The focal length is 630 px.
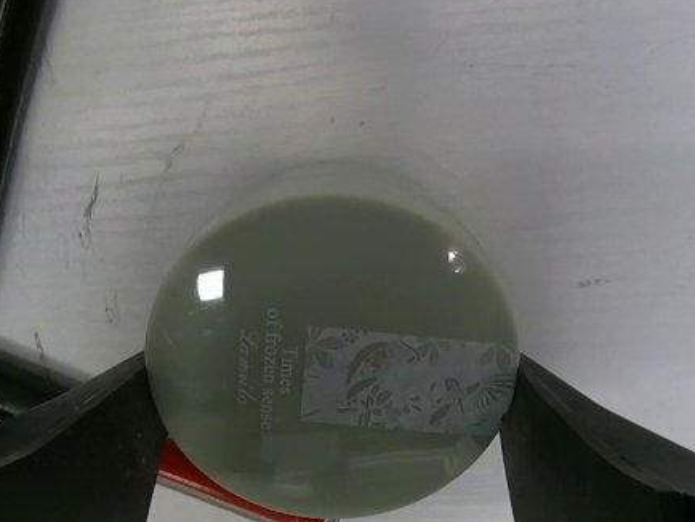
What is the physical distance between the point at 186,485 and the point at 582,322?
0.109 meters

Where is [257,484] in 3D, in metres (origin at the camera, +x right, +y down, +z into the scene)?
(-0.019, 0.048, 0.132)

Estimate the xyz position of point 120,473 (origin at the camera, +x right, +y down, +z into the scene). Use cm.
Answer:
(-4.2, 4.0, 11.6)

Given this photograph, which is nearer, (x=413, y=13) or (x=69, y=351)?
(x=413, y=13)

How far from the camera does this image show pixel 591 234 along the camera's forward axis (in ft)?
0.472

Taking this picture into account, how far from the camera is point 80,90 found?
13.6cm

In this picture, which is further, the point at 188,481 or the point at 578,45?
the point at 188,481

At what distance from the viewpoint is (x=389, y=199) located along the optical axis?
116 mm

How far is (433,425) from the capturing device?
12.6cm

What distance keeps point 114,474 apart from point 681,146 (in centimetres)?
13.4

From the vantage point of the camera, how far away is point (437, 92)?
134 millimetres

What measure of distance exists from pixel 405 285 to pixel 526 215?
4.2 cm

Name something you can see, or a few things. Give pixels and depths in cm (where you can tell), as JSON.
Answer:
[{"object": "pale green compact", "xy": [330, 335], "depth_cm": 12.0}, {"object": "red pencil", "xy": [244, 508]}, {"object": "table", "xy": [490, 63], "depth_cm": 13.2}]

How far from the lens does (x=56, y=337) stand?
15.8 centimetres

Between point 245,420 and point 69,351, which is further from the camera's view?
point 69,351

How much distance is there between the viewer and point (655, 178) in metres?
0.139

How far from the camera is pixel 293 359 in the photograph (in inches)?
4.80

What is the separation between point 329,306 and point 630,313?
7.9 cm
